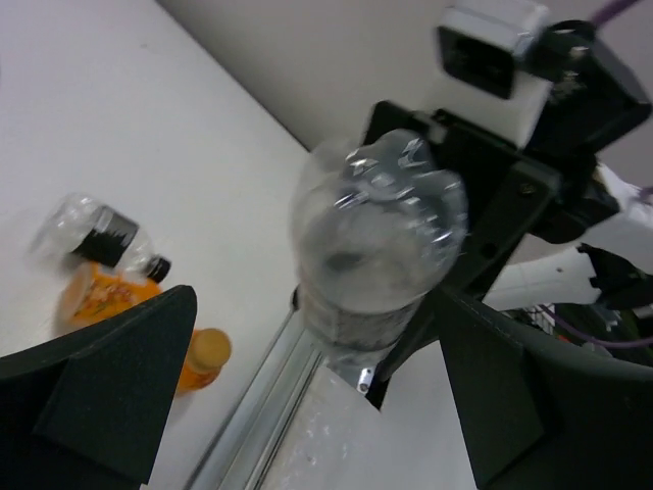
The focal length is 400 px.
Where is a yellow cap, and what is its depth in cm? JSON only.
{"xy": [209, 352], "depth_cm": 37.4}
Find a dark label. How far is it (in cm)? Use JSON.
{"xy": [112, 234], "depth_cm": 42.7}
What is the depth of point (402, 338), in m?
0.199
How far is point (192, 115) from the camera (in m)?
0.647
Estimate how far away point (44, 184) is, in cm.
46.1
